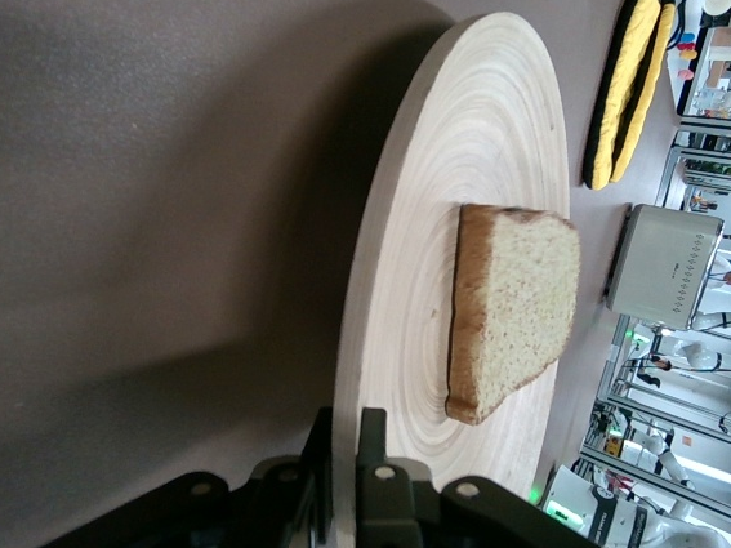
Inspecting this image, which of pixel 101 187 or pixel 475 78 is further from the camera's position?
pixel 475 78

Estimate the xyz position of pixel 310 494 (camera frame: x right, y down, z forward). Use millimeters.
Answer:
(-12, 49, 113)

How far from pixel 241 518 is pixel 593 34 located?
20.18 inches

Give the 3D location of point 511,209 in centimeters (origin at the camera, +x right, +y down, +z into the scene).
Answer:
(7.6, -3.4, 25.8)

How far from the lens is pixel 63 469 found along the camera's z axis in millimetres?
135

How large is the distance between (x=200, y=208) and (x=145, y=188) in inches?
0.73

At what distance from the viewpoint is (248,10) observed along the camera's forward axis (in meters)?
0.143

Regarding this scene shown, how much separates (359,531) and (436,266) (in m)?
0.162

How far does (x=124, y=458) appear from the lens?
15.0 centimetres

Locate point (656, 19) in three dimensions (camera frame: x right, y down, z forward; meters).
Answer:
(0.351, -0.306, 0.582)

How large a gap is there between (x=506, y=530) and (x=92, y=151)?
0.404 feet

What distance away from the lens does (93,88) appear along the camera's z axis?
0.115 m

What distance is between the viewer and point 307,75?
0.169 metres

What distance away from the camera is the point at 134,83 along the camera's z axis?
12.2cm

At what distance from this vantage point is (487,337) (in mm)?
263

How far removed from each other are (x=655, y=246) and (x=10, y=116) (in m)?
1.169

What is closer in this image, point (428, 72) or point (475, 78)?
point (428, 72)

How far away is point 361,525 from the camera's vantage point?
9.3 centimetres

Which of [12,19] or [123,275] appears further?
[123,275]

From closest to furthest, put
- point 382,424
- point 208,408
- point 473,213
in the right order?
point 382,424
point 208,408
point 473,213

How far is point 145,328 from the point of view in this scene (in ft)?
0.472

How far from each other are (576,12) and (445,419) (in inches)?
13.63

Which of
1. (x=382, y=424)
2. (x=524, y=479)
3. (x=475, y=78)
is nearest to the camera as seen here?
(x=382, y=424)
